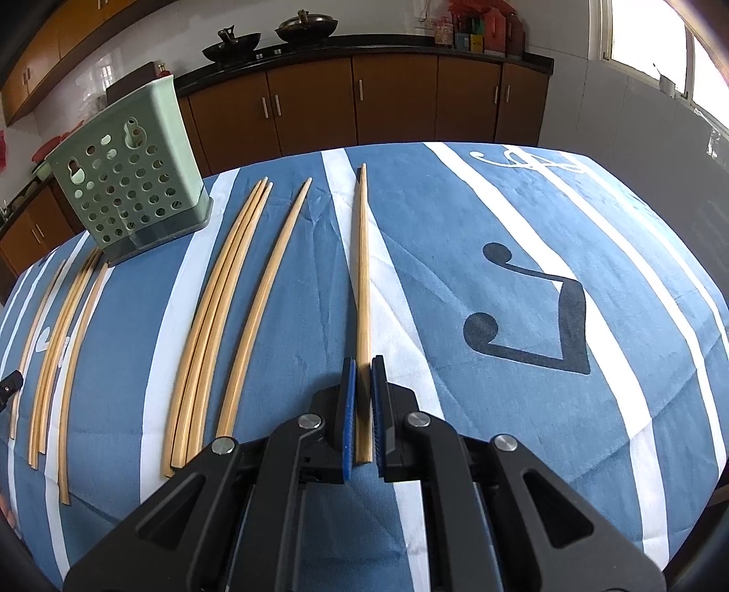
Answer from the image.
From the lens, the point at (196, 250) is about 201 mm away.
The distance between the lens and the point at (196, 273) is 182 mm.
The point at (435, 395) sits 121 mm from the camera.
Of the two, the point at (153, 201) and the point at (480, 482), the one nearest the camera is the point at (480, 482).
The range from the camera to the point at (285, 441) is 66 mm.
The estimated depth of the point at (469, 454) from the camera is 66 mm.
